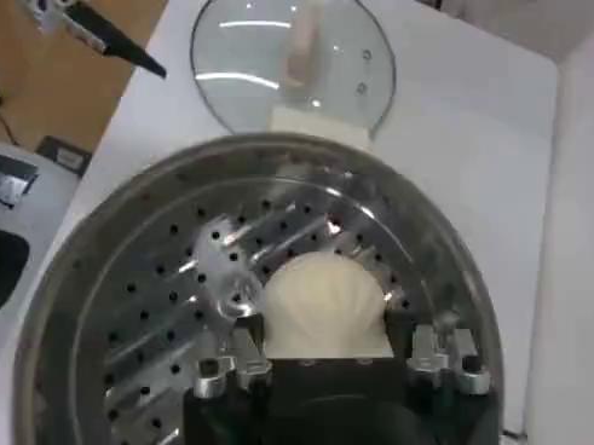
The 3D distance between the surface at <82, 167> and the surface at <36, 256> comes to 0.35 metres.
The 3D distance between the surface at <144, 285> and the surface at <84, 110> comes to 1.12 metres.
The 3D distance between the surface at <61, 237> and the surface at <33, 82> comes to 1.03 metres.
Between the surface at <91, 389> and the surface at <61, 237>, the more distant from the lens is the surface at <61, 237>.
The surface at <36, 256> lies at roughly 0.88 metres from the camera.
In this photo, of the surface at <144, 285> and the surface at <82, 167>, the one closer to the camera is the surface at <144, 285>.
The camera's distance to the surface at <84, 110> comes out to 1.21 metres.
